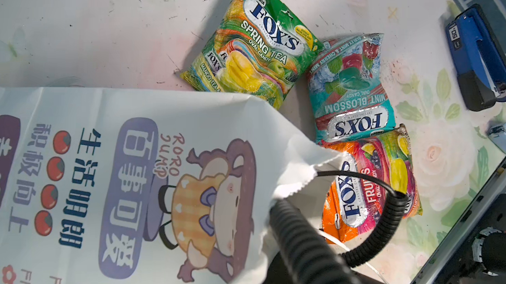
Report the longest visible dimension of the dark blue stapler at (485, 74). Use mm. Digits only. 143
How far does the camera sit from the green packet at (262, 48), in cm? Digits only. 29.1
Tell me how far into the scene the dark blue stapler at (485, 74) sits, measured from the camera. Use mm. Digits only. 377
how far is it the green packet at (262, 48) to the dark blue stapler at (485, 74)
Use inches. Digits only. 14.9
